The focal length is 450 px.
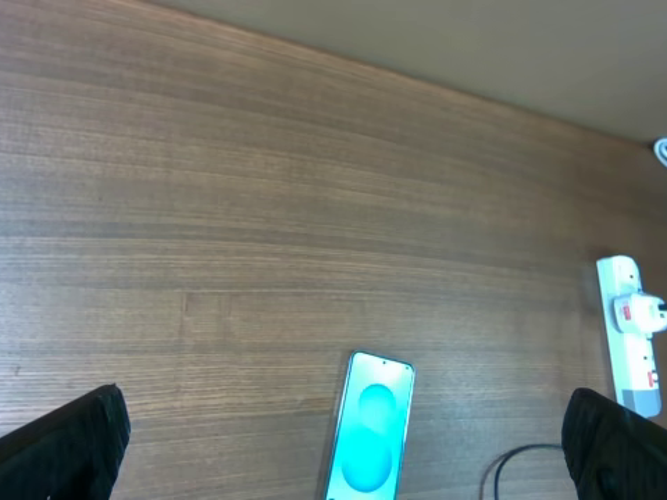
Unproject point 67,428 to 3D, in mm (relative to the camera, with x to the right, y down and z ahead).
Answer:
(-45, 30, 77)

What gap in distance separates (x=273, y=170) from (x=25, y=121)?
0.678 feet

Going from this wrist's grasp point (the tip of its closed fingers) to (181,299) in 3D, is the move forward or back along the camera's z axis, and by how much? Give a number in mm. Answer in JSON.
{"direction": "forward", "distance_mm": 291}

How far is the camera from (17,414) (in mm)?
325

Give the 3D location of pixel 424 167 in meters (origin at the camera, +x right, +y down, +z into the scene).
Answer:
(0.107, -0.097, 0.524)

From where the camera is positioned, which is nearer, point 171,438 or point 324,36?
point 171,438

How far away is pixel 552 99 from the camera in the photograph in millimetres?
601

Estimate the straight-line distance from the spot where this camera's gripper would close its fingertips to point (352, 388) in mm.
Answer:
335

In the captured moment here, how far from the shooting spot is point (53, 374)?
1.112 ft

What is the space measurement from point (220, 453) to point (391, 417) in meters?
0.156

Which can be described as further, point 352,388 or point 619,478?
point 352,388

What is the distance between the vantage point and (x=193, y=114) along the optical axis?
432 millimetres

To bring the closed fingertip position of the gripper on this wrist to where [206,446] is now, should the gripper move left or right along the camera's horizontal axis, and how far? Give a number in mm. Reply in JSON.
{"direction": "left", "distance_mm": 105}

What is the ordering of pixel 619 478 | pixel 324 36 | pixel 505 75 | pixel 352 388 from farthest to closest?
pixel 505 75, pixel 324 36, pixel 352 388, pixel 619 478

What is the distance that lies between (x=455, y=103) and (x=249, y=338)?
0.389 metres

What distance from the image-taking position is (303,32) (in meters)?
0.483

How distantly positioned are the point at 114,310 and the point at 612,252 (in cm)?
62.5

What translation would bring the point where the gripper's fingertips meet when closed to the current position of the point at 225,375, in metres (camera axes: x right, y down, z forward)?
(-0.094, 0.072, 0.289)

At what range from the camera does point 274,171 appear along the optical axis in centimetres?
44.9

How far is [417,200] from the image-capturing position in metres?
0.508

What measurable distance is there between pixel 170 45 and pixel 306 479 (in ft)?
1.382

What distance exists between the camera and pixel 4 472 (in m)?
0.064

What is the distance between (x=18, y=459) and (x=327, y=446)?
36.6 centimetres

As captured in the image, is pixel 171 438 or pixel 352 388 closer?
pixel 171 438

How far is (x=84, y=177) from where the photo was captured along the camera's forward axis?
0.381m

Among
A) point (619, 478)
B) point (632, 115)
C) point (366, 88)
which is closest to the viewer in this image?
point (619, 478)

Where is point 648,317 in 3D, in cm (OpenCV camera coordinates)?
(38.5, 8.2, 53.0)
